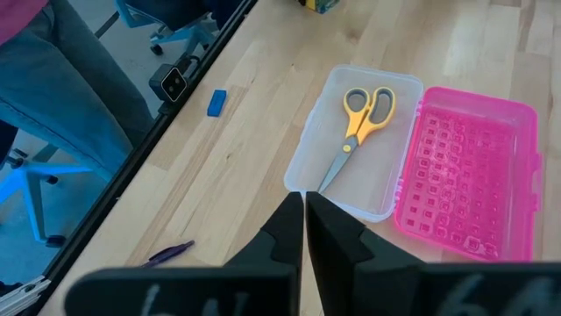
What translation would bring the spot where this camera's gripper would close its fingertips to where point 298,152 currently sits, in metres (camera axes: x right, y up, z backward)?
(0.015, 0.025, -0.272)

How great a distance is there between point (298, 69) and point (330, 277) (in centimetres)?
44.4

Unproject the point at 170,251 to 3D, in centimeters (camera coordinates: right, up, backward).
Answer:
(-14.0, -12.1, -36.1)

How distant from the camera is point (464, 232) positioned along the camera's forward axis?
325 mm

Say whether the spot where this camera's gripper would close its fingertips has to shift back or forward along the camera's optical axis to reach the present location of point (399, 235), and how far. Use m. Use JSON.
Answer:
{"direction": "forward", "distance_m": 0.228}

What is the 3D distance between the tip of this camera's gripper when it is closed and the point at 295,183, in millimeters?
268

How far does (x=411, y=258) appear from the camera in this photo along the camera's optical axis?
0.060 m

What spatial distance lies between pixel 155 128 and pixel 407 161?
38.5cm

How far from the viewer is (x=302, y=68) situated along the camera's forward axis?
0.483 meters

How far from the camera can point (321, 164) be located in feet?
1.280

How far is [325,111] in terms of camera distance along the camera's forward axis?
41.9 cm

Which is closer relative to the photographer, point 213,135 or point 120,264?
point 120,264

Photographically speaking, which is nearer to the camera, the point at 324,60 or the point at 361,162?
the point at 361,162

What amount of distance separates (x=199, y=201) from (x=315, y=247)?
0.323m

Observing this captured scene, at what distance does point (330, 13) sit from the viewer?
0.541 metres

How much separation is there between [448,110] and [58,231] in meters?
1.604

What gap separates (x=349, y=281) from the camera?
6.3 cm

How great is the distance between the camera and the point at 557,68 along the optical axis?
417 millimetres

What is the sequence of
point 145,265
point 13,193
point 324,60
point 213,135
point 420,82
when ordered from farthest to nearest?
point 13,193
point 324,60
point 213,135
point 420,82
point 145,265

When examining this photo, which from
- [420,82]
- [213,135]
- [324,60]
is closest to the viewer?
[420,82]

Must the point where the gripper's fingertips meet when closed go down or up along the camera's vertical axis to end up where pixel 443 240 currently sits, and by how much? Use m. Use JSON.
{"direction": "down", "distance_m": 0.078}

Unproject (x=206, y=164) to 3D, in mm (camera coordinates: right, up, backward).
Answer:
(-108, -12, -420)

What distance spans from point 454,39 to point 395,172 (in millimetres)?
288

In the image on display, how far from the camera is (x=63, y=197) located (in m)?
1.376

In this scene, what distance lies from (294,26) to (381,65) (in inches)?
7.30

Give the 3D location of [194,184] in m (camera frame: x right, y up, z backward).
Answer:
(-0.123, -0.040, -0.407)

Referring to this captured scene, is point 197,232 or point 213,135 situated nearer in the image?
point 197,232
